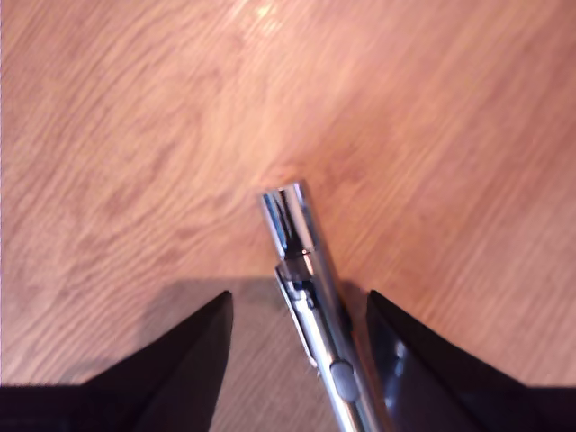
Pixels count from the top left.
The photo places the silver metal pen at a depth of 130mm.
